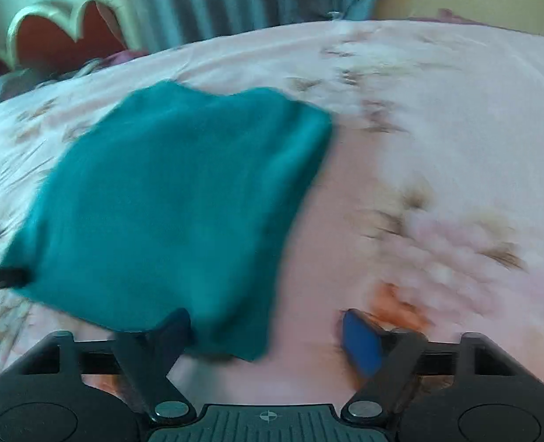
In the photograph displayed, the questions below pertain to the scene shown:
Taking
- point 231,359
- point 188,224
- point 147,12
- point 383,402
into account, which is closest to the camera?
point 383,402

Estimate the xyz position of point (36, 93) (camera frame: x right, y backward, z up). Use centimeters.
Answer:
(-57.5, -60.9, 32.2)

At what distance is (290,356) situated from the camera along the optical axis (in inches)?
6.38

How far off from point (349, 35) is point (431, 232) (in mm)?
381

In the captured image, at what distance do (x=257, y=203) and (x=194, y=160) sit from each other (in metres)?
0.08

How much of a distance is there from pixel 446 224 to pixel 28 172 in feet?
1.64

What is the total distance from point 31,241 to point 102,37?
185.3cm

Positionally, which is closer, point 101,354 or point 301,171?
point 101,354

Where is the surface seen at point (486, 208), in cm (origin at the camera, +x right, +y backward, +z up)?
(15.4, -19.9, 1.1)

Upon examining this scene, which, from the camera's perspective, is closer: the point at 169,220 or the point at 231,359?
the point at 231,359

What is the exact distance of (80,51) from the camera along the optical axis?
5.146 feet

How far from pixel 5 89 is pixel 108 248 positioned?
6.944 ft

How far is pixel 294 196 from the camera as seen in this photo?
235 millimetres

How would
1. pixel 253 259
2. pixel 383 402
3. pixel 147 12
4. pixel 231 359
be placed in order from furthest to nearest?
pixel 147 12
pixel 253 259
pixel 231 359
pixel 383 402

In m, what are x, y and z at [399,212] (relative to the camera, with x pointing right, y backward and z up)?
(0.088, -0.214, 0.006)

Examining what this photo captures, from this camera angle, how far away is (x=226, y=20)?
1433mm

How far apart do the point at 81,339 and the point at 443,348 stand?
20.5 centimetres

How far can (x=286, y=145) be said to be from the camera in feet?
0.89

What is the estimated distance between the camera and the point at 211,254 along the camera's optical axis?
0.684 ft

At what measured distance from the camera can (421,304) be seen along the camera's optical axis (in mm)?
166

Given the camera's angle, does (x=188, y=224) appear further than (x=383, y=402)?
Yes

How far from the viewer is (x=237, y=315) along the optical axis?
0.17m

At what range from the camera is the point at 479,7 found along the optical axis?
1.10 metres
